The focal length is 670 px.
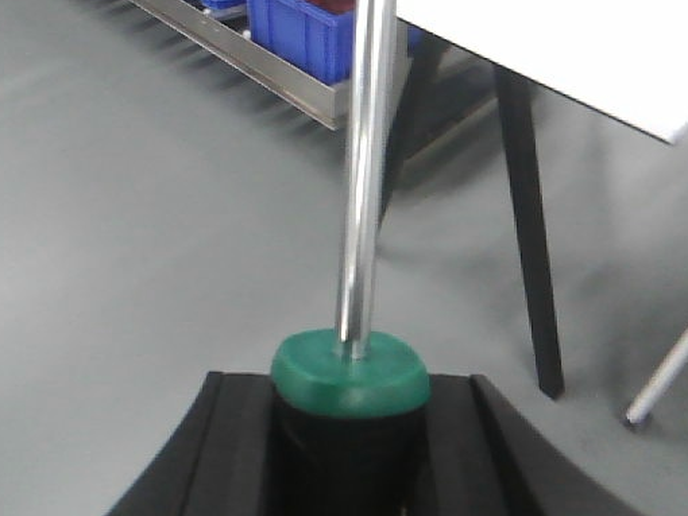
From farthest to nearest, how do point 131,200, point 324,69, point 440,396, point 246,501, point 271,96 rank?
point 271,96, point 131,200, point 324,69, point 440,396, point 246,501

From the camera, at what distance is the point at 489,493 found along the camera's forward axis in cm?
8.7

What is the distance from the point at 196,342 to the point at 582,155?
3.761 feet

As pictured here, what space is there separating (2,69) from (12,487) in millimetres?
1557

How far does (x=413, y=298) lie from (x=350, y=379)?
146.3 centimetres

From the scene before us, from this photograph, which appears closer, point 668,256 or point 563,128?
point 668,256

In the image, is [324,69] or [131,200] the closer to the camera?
[324,69]

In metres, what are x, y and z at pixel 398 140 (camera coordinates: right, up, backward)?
(0.105, 0.225, -1.275)

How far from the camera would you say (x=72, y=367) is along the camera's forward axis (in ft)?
4.85

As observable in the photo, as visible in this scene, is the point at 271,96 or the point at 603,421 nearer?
the point at 603,421

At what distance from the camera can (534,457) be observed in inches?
3.50

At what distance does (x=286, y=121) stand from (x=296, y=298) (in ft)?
2.24

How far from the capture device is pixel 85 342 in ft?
4.97

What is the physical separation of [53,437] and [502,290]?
3.313 ft

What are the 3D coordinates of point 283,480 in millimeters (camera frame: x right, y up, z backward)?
(-9, -33, -101)

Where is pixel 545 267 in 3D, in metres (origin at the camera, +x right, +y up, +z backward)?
(0.356, -0.016, -1.179)

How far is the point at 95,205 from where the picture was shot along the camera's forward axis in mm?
1821

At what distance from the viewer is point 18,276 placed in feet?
5.45

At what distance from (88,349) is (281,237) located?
52.2cm

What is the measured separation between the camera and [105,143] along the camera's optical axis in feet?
6.56

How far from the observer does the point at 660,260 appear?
5.192 ft

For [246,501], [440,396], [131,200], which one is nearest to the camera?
[246,501]

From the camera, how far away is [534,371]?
1407 millimetres
